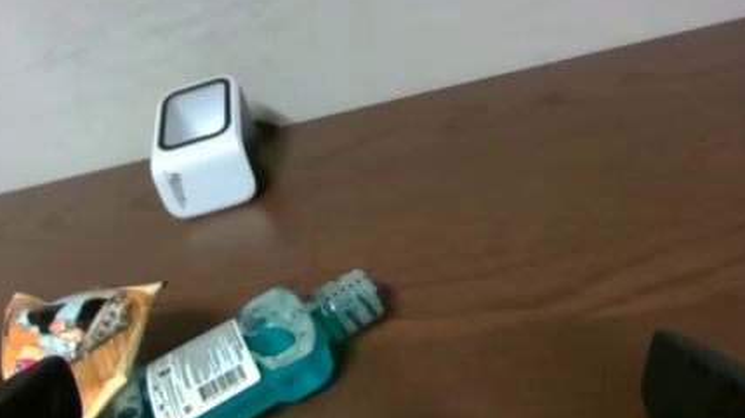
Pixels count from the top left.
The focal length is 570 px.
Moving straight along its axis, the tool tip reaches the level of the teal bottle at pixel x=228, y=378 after 5.8 inches.
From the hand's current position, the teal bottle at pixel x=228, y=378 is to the left.
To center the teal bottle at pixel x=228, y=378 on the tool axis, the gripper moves 2.3 inches left and 5.3 inches down.
